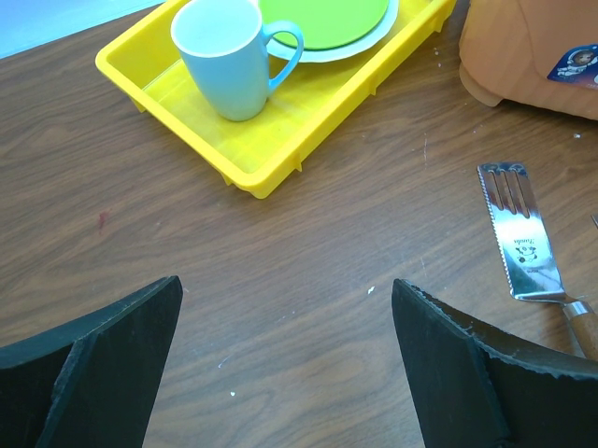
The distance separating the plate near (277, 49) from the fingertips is 33.2 cm.
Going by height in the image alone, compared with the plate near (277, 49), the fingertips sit lower.
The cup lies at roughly 34.5 cm from the camera.
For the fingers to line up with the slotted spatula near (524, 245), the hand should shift 21.5 cm to the right.
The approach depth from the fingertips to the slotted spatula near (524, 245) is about 13.1 cm.
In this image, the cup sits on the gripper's left.
